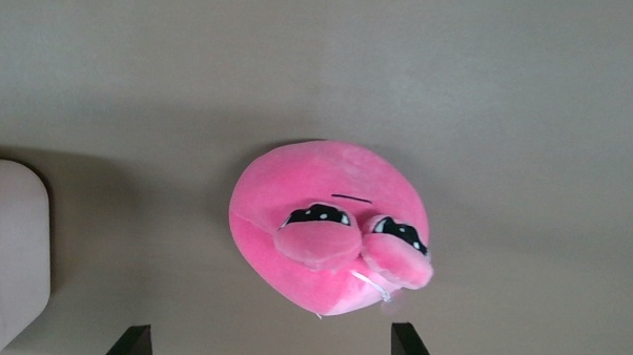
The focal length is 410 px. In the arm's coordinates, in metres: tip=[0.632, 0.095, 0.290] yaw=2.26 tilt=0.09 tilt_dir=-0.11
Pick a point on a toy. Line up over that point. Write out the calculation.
Toy: pixel (328, 221)
Where the gripper would land: (291, 245)
Gap right in the picture ≈ 0.024 m
Gap up in the picture ≈ 0.014 m
Picture right, in the arm's axes = (cos(yaw), sin(yaw)) = (cos(2.26), sin(2.26)) = (-0.636, 0.772)
Picture up, in the arm's axes = (-sin(yaw), cos(yaw)) = (-0.772, -0.636)
Move = gap right × picture right + gap up × picture up = 0.024 × (-0.636, 0.772) + 0.014 × (-0.772, -0.636) = (-0.026, 0.010) m
Goal = tip + move = (0.632, 0.095) + (-0.026, 0.010) = (0.606, 0.105) m
Length of the move = √((-0.026)² + 0.010²) = 0.028 m
Already lined up (within 0.02 m)? 0.028 ≥ 0.02, so no
